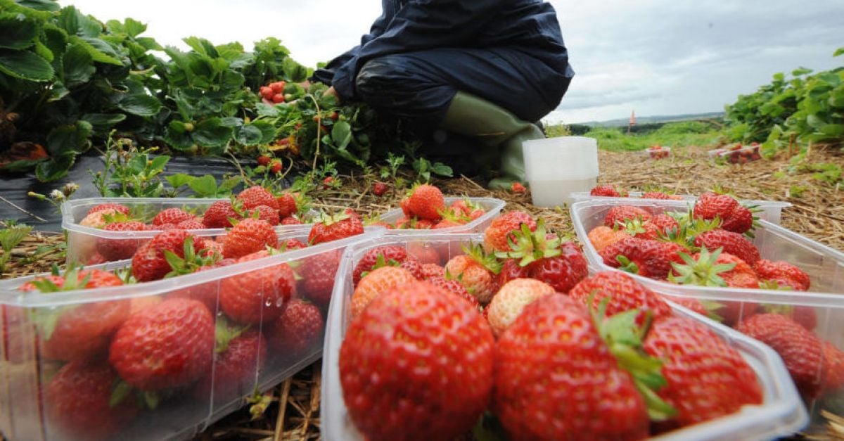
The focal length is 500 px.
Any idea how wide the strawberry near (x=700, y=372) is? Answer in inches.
I'd put it at 1.3 in.
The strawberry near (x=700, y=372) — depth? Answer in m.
Roughly 0.134 m from the viewpoint.
